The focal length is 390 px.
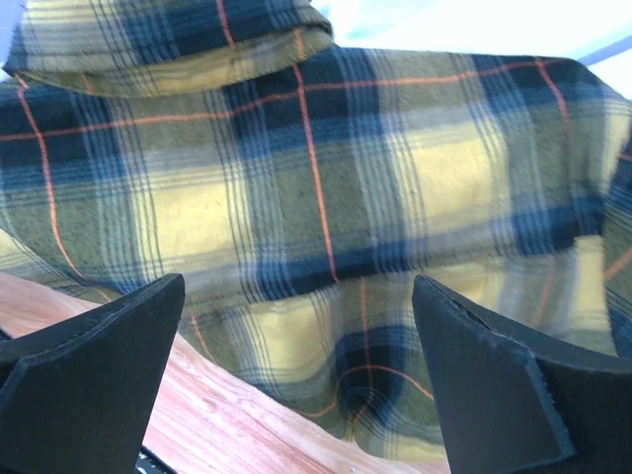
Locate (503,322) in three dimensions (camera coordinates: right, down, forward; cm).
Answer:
(4.8, 2.2, 9.7)

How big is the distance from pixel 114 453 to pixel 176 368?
0.291 metres

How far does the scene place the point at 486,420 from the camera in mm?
88

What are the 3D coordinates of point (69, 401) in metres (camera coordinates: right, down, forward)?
(-0.052, 0.036, 0.081)

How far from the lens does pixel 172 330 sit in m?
0.141

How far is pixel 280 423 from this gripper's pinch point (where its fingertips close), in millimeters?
236

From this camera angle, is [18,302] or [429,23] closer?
[429,23]

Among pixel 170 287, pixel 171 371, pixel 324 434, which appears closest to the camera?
pixel 170 287

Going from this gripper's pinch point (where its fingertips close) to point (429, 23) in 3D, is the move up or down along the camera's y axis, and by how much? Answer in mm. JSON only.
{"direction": "up", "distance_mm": 146}

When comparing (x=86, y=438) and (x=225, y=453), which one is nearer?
(x=86, y=438)

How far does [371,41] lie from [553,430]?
232 mm

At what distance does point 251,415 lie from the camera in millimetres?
340

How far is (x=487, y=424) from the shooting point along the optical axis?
88 mm

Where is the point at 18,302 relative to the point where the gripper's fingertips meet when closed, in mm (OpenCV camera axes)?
(-327, 58, 281)

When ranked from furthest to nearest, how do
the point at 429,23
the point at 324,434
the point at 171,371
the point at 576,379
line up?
the point at 171,371
the point at 324,434
the point at 429,23
the point at 576,379

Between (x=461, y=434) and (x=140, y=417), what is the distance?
3.67 inches

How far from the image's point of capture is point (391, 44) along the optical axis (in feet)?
0.782

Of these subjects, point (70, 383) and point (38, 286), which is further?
point (38, 286)

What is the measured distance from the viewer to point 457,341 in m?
0.105

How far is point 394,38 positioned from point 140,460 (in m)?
0.392

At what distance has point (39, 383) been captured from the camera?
0.072 m

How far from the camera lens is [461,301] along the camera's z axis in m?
0.113

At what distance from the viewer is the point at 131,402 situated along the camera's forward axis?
0.109m

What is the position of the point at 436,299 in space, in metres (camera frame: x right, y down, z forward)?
(0.040, 0.021, 0.123)

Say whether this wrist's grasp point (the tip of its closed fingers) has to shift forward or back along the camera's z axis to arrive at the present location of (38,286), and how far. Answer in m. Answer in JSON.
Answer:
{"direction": "forward", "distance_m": 0.286}

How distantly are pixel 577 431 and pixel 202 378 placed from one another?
351 millimetres
